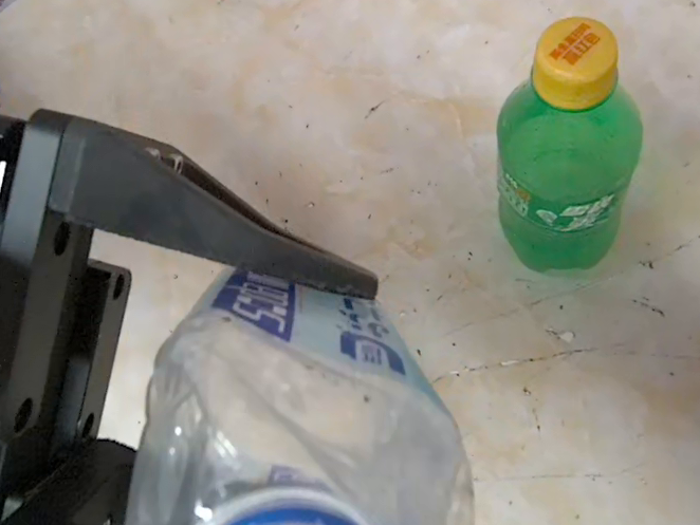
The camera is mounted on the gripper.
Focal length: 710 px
Planning a pinch grasp: is the yellow cap narrower than the 1.7 centimetres finger gap?

no

